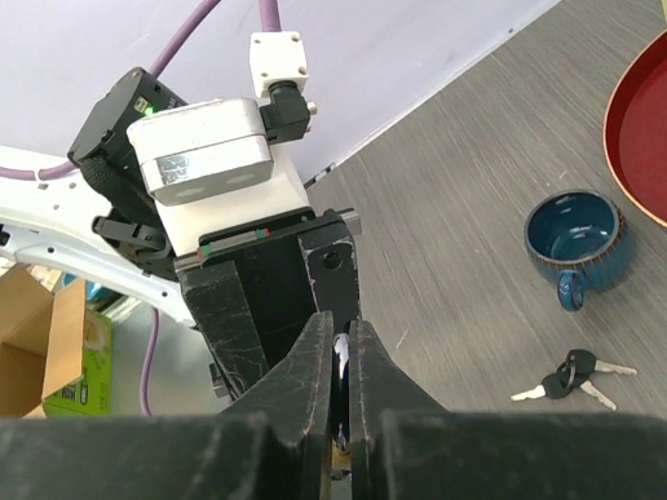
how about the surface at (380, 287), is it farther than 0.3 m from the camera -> yes
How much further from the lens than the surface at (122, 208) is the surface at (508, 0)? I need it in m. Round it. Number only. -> 0.42
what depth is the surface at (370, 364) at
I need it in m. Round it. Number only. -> 0.10
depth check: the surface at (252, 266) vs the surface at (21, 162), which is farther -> surface at (21, 162)
